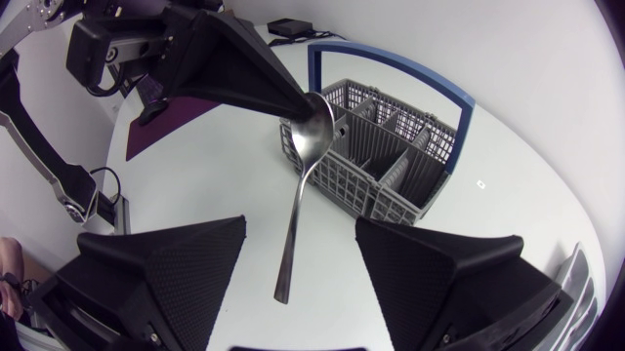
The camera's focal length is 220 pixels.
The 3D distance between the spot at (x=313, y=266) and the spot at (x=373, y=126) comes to 0.203 meters.
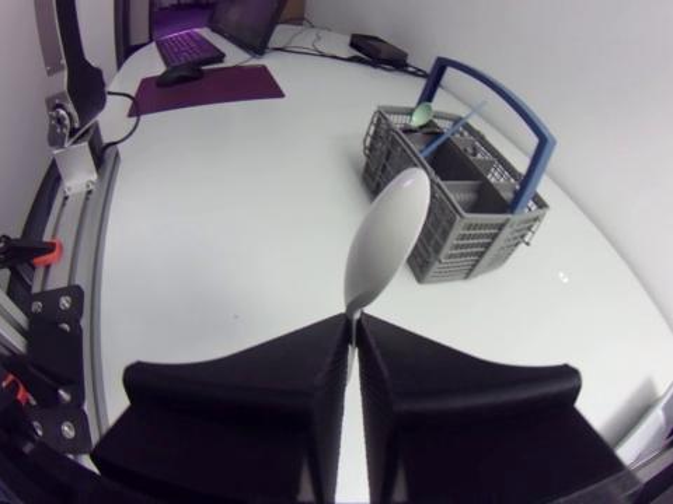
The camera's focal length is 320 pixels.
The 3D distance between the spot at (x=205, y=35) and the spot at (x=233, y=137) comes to 0.882 meters.
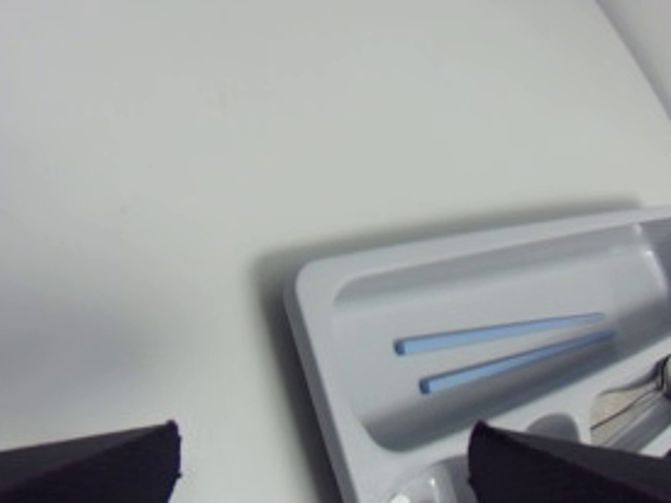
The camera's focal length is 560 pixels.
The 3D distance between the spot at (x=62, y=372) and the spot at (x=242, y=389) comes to 0.073 meters.
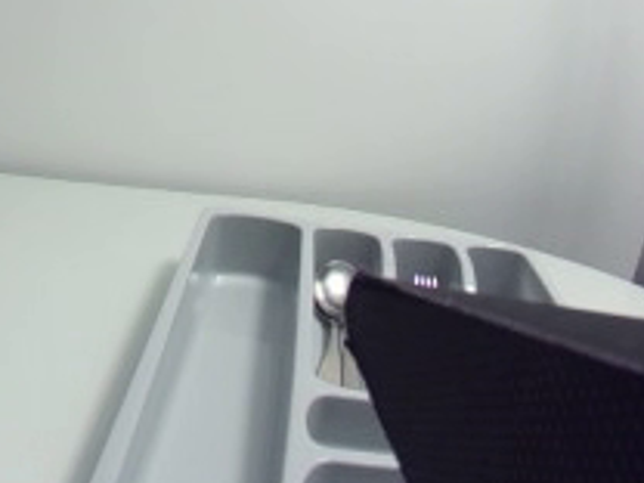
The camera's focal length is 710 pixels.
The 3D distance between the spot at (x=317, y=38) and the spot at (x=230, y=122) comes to 0.139 meters.
